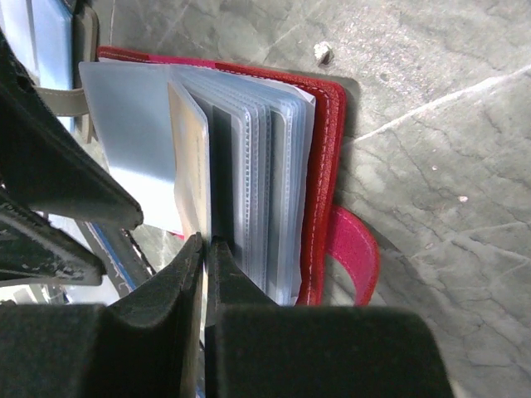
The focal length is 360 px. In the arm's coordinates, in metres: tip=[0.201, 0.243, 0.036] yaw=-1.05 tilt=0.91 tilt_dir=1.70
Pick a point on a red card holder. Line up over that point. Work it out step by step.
Red card holder: pixel (338, 236)
Where the gripper would land: (253, 218)
Gap right in the image ≈ 0.044 m
Gap up in the image ≈ 0.017 m, ignoring height (the point only appears below the landing spot because of the viewpoint)
Image right, in the arm's axes = (cos(yaw), sin(yaw)) = (cos(-1.05), sin(-1.05)) = (0.498, -0.867)
Image up, in the arm's axes = (-sin(yaw), cos(yaw)) = (0.867, 0.498)
Move = gap right × image right + gap up × image up = 0.044 × (0.498, -0.867) + 0.017 × (0.867, 0.498) = (0.037, -0.030) m
New position = tip + move = (0.201, 0.243) + (0.037, -0.030) = (0.238, 0.213) m
Length of the move = √(0.037² + (-0.030)²) = 0.048 m
Lined up before moving (within 0.02 m)? 0.048 ≥ 0.02, so no
